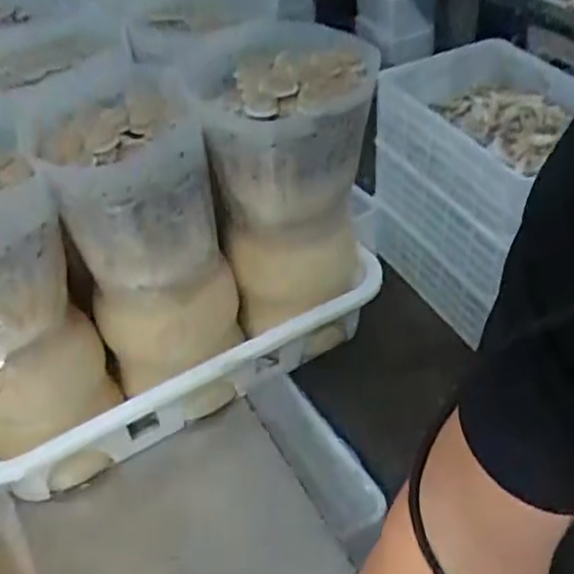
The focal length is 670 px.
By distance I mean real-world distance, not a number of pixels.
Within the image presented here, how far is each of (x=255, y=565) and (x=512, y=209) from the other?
1.421 meters

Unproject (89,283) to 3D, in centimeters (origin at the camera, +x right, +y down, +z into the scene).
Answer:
(-17.2, -0.3, 59.2)

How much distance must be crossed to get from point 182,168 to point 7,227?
0.133m

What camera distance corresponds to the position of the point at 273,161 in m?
0.550

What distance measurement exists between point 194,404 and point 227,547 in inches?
5.76

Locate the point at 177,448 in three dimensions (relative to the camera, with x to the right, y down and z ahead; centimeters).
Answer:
(-11.3, 16.6, 69.4)

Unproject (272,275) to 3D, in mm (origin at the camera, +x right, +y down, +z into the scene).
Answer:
(-15, -11, 668)

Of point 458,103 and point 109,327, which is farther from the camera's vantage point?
point 458,103

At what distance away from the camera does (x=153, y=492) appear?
68.3 centimetres

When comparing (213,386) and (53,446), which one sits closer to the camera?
(53,446)

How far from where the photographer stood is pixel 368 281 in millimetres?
703

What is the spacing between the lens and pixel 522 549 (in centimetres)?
31.2

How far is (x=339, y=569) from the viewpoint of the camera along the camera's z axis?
1.899ft

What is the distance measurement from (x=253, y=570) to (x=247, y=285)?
0.262 m

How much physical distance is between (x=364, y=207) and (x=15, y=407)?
1.539 m

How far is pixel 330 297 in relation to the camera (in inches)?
28.38

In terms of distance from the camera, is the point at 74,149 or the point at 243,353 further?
the point at 243,353

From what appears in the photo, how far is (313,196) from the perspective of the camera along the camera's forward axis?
0.616 metres

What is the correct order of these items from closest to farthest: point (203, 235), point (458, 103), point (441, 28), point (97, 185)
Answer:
point (97, 185) → point (203, 235) → point (458, 103) → point (441, 28)

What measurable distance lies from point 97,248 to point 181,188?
80mm

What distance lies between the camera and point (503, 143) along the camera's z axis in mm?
1793

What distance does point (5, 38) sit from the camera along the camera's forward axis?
714 mm

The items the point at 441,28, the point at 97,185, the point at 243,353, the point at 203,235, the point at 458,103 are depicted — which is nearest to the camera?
the point at 97,185
